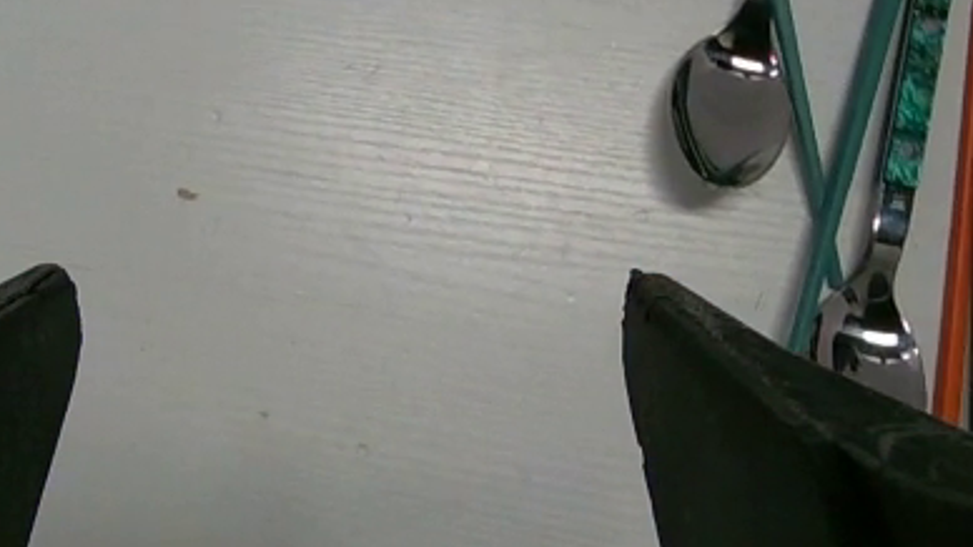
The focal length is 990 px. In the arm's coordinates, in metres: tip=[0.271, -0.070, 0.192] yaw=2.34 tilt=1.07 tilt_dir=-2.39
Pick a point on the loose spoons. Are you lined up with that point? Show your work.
Loose spoons: pixel (733, 104)
Going straight down, the gripper lands at: (357, 334)
Error right in the picture ≈ 0.122 m
Error up in the picture ≈ 0.073 m
Picture right, in the arm's axes = (cos(yaw), sin(yaw)) = (cos(2.34), sin(2.34)) = (-0.696, 0.718)
Picture up, in the arm's axes = (-sin(yaw), cos(yaw)) = (-0.718, -0.696)
Move = error right × picture right + error up × picture up = 0.122 × (-0.696, 0.718) + 0.073 × (-0.718, -0.696) = (-0.137, 0.037) m
New position = tip + move = (0.271, -0.070) + (-0.137, 0.037) = (0.134, -0.033) m
Distance to move = √((-0.137)² + 0.037²) = 0.142 m
Lined up (within 0.02 m)? 0.142 ≥ 0.02, so no
